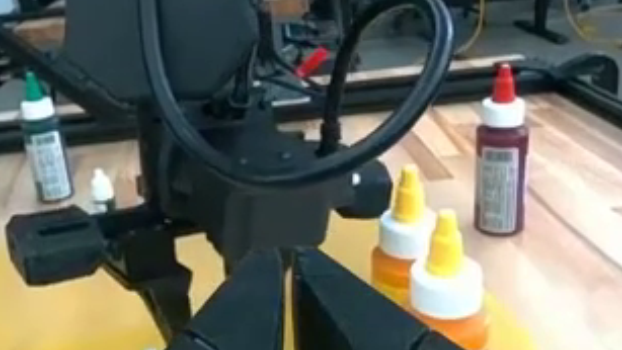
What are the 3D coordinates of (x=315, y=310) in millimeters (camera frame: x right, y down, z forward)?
(0, 18, 86)

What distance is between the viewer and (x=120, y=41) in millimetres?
206

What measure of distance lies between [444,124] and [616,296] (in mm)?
334

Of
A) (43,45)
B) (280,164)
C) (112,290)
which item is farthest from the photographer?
(43,45)

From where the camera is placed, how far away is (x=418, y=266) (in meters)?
0.271

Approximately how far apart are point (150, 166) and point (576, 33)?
4515 millimetres

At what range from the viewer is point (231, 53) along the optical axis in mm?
210

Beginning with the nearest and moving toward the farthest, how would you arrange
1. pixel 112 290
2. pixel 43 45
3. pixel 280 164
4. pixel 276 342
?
pixel 276 342 → pixel 280 164 → pixel 112 290 → pixel 43 45

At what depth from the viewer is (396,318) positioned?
0.080 meters

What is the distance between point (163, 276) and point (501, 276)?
0.789ft

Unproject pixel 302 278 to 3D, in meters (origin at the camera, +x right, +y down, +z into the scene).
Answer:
(-0.001, 0.014, 0.093)

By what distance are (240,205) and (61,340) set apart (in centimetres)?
21.3

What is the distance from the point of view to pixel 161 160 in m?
0.277

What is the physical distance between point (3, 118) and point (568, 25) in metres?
4.322

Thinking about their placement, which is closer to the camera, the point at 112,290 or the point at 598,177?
the point at 112,290

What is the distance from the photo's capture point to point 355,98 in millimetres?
789

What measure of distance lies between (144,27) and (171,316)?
150 mm

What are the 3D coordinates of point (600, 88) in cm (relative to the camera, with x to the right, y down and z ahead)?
(31.1, -9.5, 75.6)

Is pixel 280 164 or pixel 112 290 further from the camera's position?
pixel 112 290

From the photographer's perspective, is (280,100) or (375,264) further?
(280,100)

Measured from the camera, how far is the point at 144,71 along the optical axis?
207 millimetres

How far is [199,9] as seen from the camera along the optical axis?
0.207m

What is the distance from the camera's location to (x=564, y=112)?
728 millimetres
